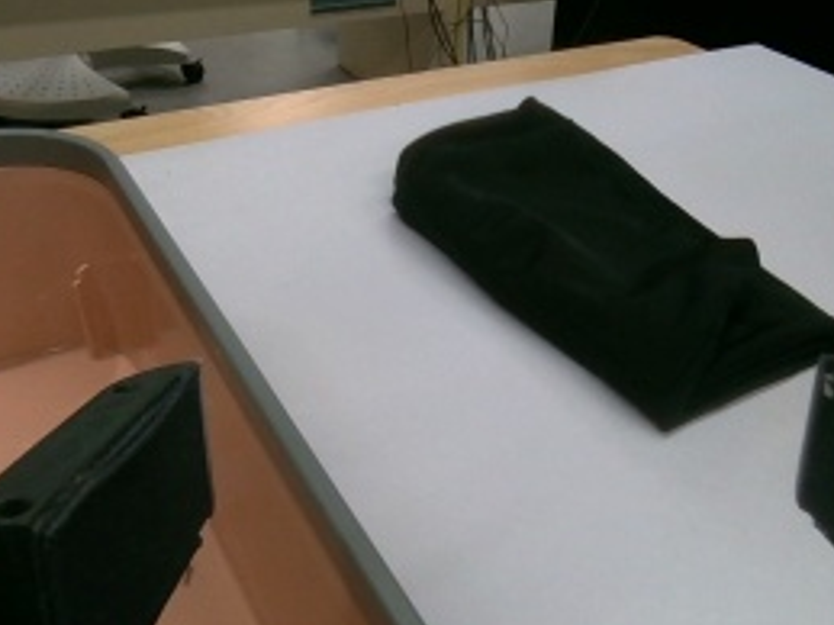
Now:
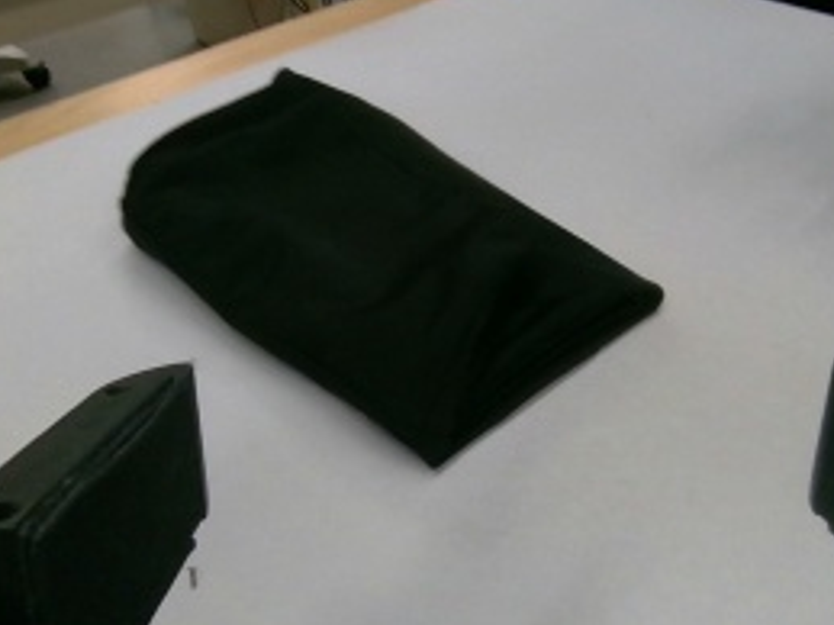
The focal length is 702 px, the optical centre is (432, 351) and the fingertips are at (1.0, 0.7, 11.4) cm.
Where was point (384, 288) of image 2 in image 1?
[634, 282]
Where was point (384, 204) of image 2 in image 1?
[619, 221]
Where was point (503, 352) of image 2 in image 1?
[730, 352]
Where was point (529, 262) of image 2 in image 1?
[751, 287]
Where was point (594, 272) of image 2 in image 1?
[799, 306]
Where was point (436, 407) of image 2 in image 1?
[681, 380]
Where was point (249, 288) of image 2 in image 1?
[513, 262]
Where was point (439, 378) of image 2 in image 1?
[684, 358]
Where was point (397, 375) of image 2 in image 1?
[646, 350]
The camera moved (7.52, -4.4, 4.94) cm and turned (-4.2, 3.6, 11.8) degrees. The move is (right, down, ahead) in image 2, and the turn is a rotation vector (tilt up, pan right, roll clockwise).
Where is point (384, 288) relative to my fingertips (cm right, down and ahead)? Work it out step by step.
In image 1: (634, 282)
Lens distortion: small
With the camera's turn undone = (634, 282) rotated by (4.2, -3.6, -11.8) degrees = (566, 196)
Parallax in x = 566 - 384 = 182 px
Pixels from centre = 566 - 432 = 134 px
Depth = (focal length × move right - pixels from centre × move ahead) / parallax = (702 × 7.52 - 134 × 4.94) / 182 = (5279.04 - 661.96) / 182 = 4617.08 / 182 = 25.4 cm
Right of the camera = (x - centre x) × depth / focal length = (384 - 432) × 25.4 / 702 = -1.7 cm
Down from the camera = (y - centre y) × depth / focal length = (288 - 351) × 25.4 / 702 = -2.3 cm
Offset = (right, down, depth) - fingertips = (-1.7, -2.3, 25.4) - (1.0, 0.7, 11.4) = (-2.7, -3.0, 14.0) cm
If I closed now, would that point be between the fingertips? no
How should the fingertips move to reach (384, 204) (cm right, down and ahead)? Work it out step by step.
In image 1: (619, 221)
Lens distortion: small
With the camera's turn undone = (619, 221) rotated by (4.2, -3.6, -11.8) degrees = (540, 138)
Parallax in x = 540 - 384 = 156 px
Pixels from centre = 540 - 432 = 108 px
Depth = (focal length × move right - pixels from centre × move ahead) / parallax = (702 × 7.52 - 108 × 4.94) / 156 = (5279.04 - 533.52) / 156 = 4745.52 / 156 = 30.4 cm
Right of the camera = (x - centre x) × depth / focal length = (384 - 432) × 30.4 / 702 = -2.1 cm
Down from the camera = (y - centre y) × depth / focal length = (204 - 351) × 30.4 / 702 = -6.4 cm
Offset = (right, down, depth) - fingertips = (-2.1, -6.4, 30.4) - (1.0, 0.7, 11.4) = (-3.1, -7.1, 19.0) cm
If I closed now, would that point be between the fingertips? no
